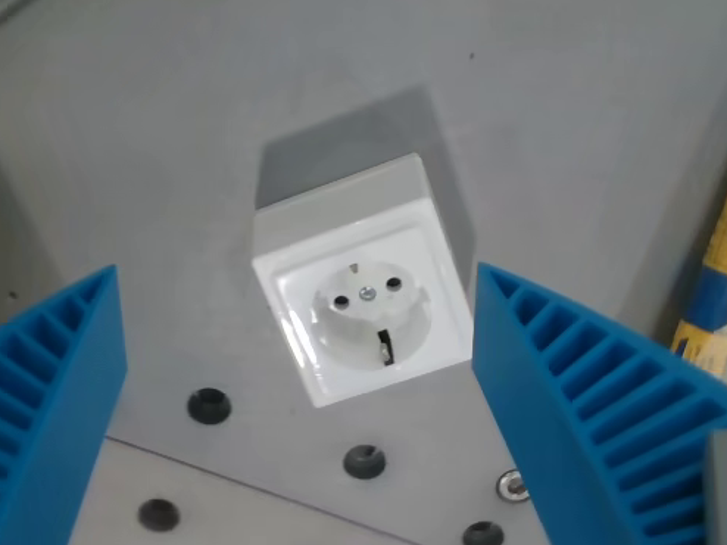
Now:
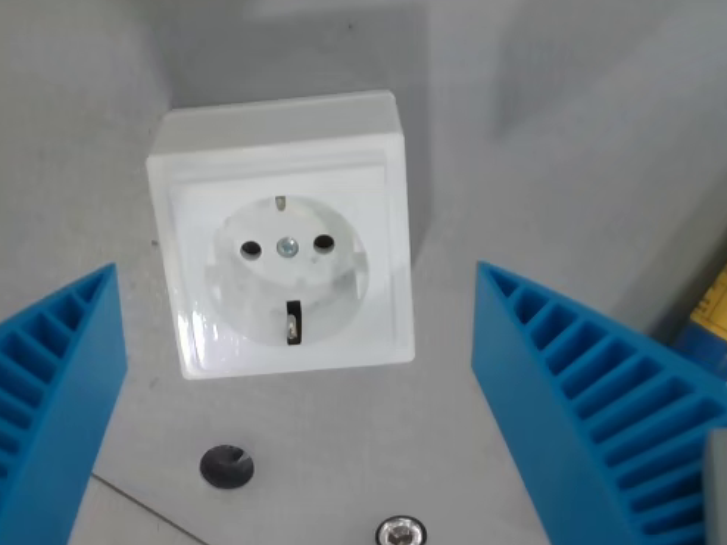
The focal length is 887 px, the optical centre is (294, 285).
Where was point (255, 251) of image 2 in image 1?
[344, 301]
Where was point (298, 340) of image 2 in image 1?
[391, 361]
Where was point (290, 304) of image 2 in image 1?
[380, 333]
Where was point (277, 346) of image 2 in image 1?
[376, 369]
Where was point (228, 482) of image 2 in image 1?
[368, 473]
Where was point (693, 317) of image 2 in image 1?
[704, 261]
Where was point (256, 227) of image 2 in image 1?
[341, 285]
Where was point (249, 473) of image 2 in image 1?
[382, 463]
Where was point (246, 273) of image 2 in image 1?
[342, 319]
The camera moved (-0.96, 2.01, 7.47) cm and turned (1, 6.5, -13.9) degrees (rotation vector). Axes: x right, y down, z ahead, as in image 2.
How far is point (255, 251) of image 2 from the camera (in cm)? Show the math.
In image 1: (344, 301)
Lens distortion: small
Without the rotation = (344, 301) rotated by (-1, -6.5, 13.9) degrees = (237, 316)
Disparity in y = 316 − 251 = 65 px
Pixels from centre = 316 − 285 = 31 px
Depth = (focal length × move down − pixels from centre × move ahead) ÷ disparity = (887 × 2.01 − 31 × 7.47) ÷ 65 = (1782.87 − 231.57) ÷ 65 = 1551.3 ÷ 65 = 23.9 cm
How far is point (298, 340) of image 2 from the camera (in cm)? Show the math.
In image 1: (391, 361)
Lens distortion: small
Without the rotation = (391, 361) rotated by (-1, -6.5, 13.9) degrees = (268, 385)
Disparity in y = 385 − 340 = 45 px
Pixels from centre = 385 − 285 = 100 px
Depth = (focal length × move down − pixels from centre × move ahead) ÷ disparity = (887 × 2.01 − 100 × 7.47) ÷ 45 = (1782.87 − 747) ÷ 45 = 1035.87 ÷ 45 = 23.0 cm
